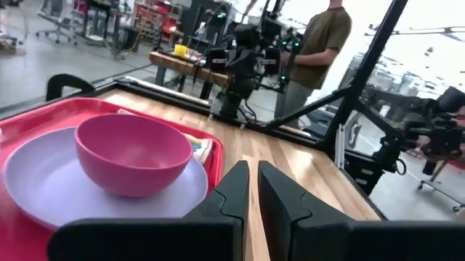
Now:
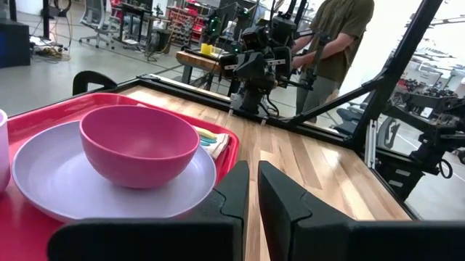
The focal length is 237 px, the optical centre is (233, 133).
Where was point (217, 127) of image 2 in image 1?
[201, 132]
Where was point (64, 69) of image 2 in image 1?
[19, 65]
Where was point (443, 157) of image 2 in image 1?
[399, 157]
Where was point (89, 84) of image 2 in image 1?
[65, 87]
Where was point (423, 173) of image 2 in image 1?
[383, 171]
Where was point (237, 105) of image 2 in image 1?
[216, 109]
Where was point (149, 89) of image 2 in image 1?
[127, 93]
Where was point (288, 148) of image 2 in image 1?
[267, 151]
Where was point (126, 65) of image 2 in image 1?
[92, 63]
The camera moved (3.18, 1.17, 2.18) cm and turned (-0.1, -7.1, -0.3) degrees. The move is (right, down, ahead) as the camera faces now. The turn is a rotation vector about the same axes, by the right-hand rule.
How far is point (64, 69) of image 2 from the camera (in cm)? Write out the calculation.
Match in image 1: (19, 65)
Lens distortion: small
Corrected for the turn = (19, 65) rotated by (0.1, 7.1, 0.3) degrees = (67, 70)
Disparity in x = 67 - 64 = 3 px, too small to triangulate
Estimated depth ~ 311.7 cm
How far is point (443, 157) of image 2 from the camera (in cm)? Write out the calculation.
Match in image 1: (399, 157)
Lens distortion: small
Corrected for the turn = (399, 157) rotated by (0.1, 7.1, 0.3) degrees = (447, 160)
Disparity in x = 447 - 443 = 4 px, too small to triangulate
Estimated depth ~ 74.9 cm
